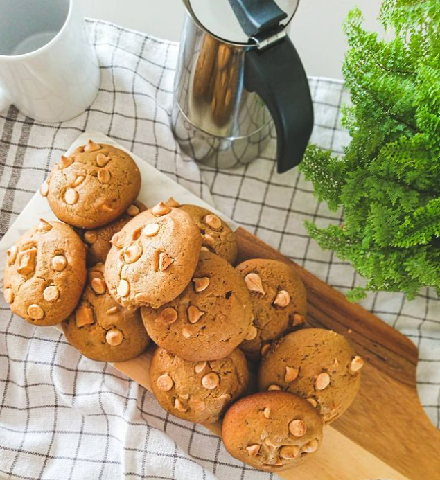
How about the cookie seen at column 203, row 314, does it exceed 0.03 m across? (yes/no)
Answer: Yes
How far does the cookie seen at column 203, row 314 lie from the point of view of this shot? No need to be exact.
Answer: 62 cm
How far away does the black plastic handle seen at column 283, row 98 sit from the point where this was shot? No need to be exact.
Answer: 60 cm
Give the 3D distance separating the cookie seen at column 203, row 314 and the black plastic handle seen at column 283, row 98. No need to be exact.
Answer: 15 cm
